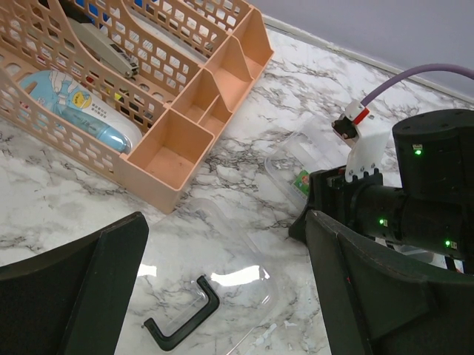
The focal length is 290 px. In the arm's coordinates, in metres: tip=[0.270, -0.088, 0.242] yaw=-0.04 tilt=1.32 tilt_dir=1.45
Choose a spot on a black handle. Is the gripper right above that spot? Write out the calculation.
Black handle: pixel (167, 343)
Spot straight below the gripper: (174, 274)
Gap right in the picture: about -0.004 m
Gap up in the picture: about -0.072 m
Picture right, in the arm's axes = (cos(yaw), sin(yaw)) = (cos(-0.04), sin(-0.04)) = (0.999, -0.040)
Picture up, in the arm's axes = (-sin(yaw), cos(yaw)) = (0.040, 0.999)
Move = gap right * picture right + gap up * picture up = -0.004 * (0.999, -0.040) + (-0.072) * (0.040, 0.999) = (-0.007, -0.072) m
New position = tip + move = (0.270, -0.088) + (-0.007, -0.072) = (0.263, -0.160) m
Distance to move = sqrt((-0.007)^2 + (-0.072)^2) = 0.072 m
Lined up (within 0.02 m)? 0.072 >= 0.02, so no
